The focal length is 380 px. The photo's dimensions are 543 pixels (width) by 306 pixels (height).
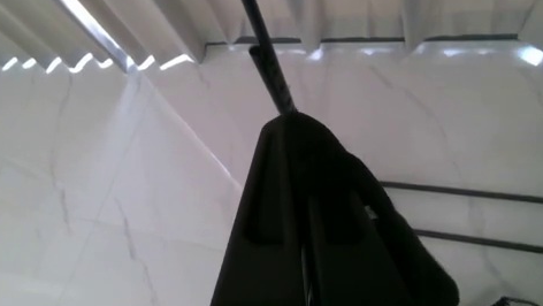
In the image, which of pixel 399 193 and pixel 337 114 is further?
pixel 337 114

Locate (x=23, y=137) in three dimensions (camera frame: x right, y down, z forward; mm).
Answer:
(-1232, -77, 1797)

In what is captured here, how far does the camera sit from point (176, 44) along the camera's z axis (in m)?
1.652

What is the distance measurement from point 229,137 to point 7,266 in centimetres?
103.4

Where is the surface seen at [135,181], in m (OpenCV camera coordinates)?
(-0.554, 0.114, 1.502)

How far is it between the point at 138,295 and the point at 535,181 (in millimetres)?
1305

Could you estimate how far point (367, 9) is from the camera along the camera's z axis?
1414 mm

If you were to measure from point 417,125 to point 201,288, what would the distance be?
909 mm

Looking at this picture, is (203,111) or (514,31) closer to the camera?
(514,31)

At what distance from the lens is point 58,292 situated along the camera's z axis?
1.357 metres

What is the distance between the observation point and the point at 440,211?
3.791 ft

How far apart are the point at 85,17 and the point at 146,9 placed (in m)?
0.334

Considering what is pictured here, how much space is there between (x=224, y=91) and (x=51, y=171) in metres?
0.868

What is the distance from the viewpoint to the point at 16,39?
1.841 meters

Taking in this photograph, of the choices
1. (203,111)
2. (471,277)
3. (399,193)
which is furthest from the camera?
(203,111)

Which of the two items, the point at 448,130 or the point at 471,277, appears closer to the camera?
the point at 471,277

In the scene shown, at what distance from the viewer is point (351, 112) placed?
1.397 metres

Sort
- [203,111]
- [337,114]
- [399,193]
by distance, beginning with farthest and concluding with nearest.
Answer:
[203,111]
[337,114]
[399,193]

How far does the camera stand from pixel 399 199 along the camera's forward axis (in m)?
1.201

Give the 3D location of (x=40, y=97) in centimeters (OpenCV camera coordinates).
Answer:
(-121.0, -29.3, 189.3)

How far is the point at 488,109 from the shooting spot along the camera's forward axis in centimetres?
126.1

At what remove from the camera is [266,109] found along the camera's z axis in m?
1.496

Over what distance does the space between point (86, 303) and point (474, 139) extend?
4.695ft
